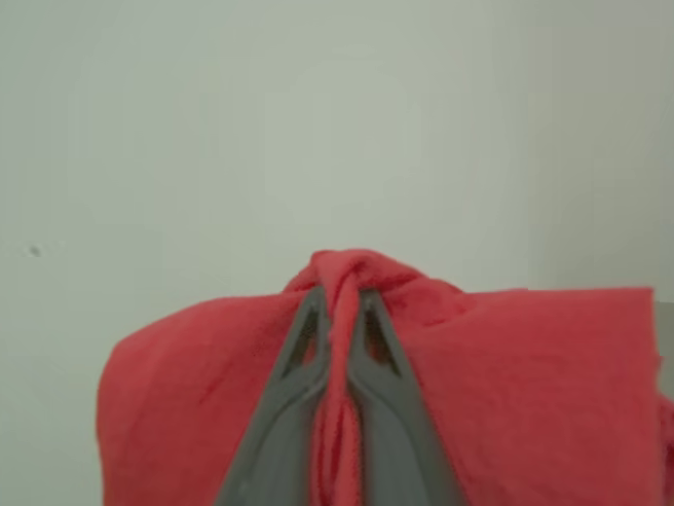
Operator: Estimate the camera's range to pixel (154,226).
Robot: 394 millimetres
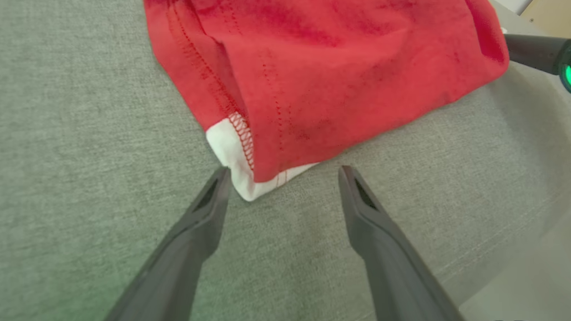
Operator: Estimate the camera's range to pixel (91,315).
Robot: 79 millimetres
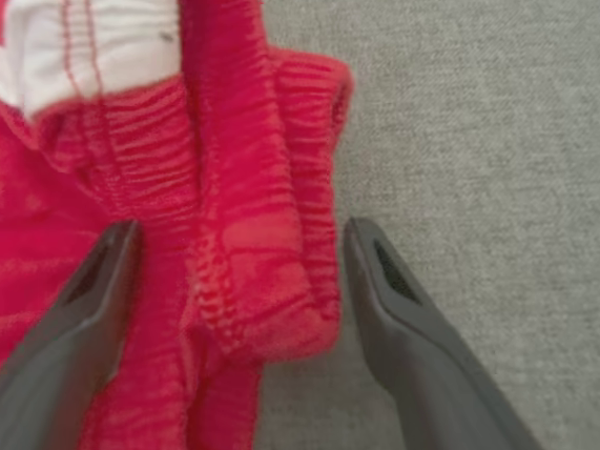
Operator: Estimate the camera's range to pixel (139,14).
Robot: 77 millimetres
